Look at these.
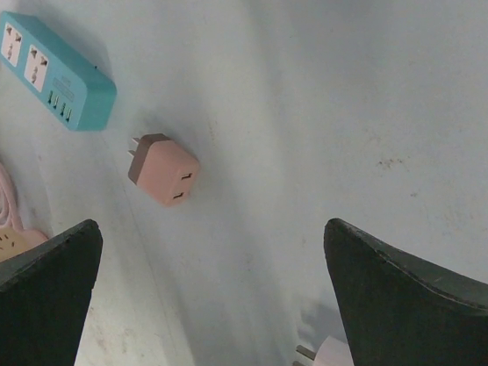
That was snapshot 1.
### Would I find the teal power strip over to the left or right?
left

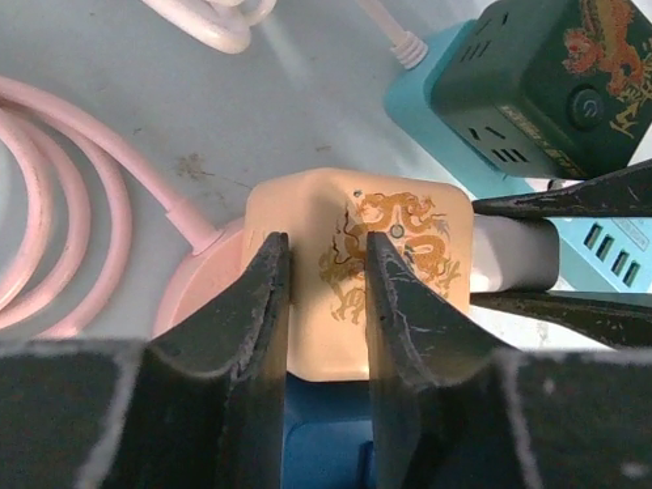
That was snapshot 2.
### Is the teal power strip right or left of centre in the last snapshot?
right

